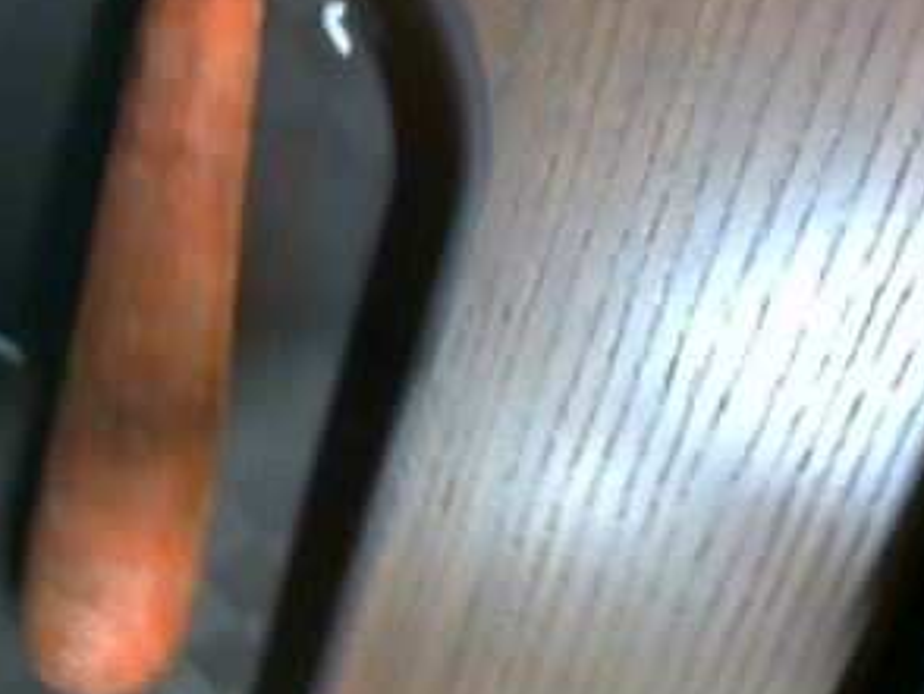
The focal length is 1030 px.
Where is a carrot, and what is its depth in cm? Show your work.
Position in the image: (133, 447)
Edge pixels: (84, 297), (232, 326)
Apparent size = sqrt((232 - 84)^2 + (326 - 297)^2) = 151 px
Actual size ≈ 2.2 cm
Depth = focal length * actual size / apparent size = 1030 * 2.2 / 151 = 15.0 cm
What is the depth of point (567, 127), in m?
0.18
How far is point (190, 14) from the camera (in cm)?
14.7
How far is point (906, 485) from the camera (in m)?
0.22
